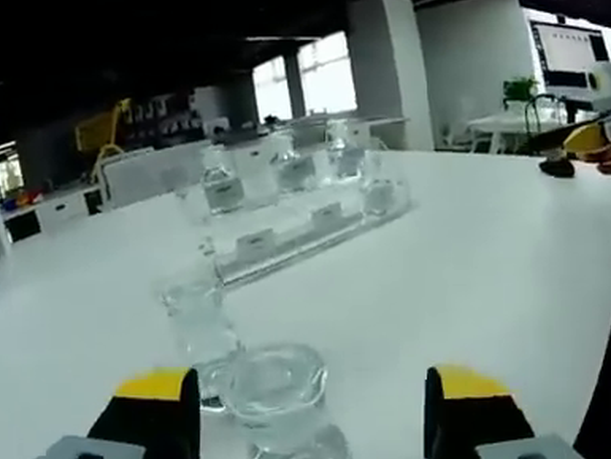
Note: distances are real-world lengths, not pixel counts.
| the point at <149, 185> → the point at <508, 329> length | 1193mm. |
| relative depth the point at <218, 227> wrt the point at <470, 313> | 149mm. |
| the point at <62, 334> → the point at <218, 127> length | 5267mm. |
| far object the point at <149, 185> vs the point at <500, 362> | The point at <149, 185>. |
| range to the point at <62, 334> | 303mm. |
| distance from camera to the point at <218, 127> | 5136mm. |
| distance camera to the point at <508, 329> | 226mm. |
